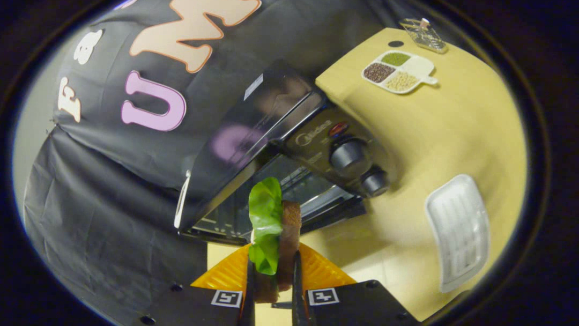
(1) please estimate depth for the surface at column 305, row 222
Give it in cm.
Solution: 25.5 cm.
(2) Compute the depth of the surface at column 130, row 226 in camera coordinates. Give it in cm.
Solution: 51.6 cm.
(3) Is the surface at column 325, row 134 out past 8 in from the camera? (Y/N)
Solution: N.
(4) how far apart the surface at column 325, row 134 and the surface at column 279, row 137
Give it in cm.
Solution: 3.0 cm.
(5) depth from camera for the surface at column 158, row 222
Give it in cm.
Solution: 63.5 cm.
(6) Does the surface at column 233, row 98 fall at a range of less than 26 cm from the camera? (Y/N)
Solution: N.
